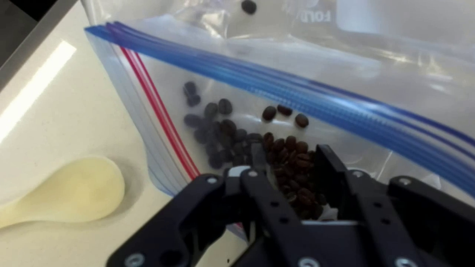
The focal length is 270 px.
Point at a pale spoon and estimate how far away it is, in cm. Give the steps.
Location: (85, 188)
Endpoints: (59, 168), (63, 222)
Apparent size = sqrt((63 - 59)^2 + (222 - 168)^2) = 54 px
Physical size ≈ 3.0 cm
Distance = focal length * physical size / apparent size = 270 * 3.0 / 54 = 15.0 cm
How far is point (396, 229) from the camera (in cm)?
8.4
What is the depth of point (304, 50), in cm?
19.6
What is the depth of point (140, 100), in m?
0.173
